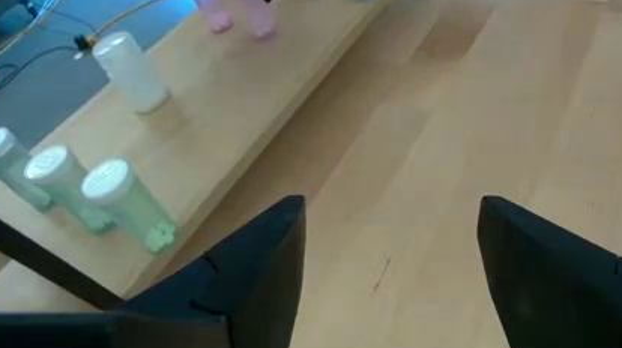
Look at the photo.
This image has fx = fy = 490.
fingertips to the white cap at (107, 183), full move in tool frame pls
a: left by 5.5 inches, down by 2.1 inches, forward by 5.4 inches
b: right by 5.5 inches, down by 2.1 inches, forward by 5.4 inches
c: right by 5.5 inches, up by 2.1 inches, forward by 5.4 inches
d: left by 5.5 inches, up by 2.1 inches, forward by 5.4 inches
a

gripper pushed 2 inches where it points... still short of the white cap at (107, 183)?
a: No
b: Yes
b

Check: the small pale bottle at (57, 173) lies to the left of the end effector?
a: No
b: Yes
b

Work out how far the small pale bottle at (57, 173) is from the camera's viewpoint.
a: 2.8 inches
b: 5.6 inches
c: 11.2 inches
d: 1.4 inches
c

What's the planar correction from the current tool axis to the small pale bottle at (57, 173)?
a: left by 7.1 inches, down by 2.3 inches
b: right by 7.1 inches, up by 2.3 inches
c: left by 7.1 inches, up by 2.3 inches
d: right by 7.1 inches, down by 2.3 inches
a

